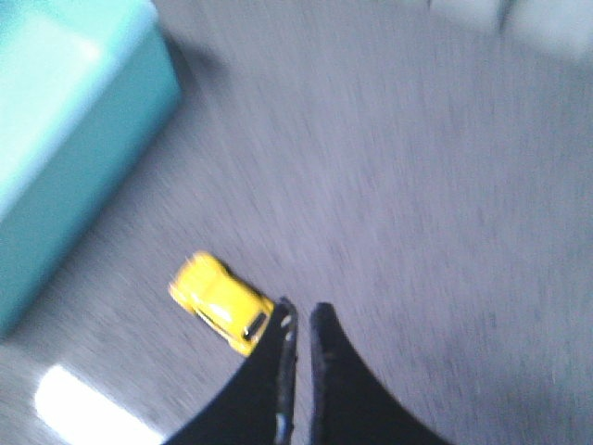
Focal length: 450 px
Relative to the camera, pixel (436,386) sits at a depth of 37.0 centimeters.
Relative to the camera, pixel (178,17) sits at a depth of 55.9 centimeters.
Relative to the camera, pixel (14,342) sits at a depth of 40.0 centimeters.
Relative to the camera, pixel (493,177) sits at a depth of 45.2 centimeters.
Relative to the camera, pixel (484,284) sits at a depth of 40.5 centimeters.
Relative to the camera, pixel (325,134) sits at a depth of 48.3 centimeters.
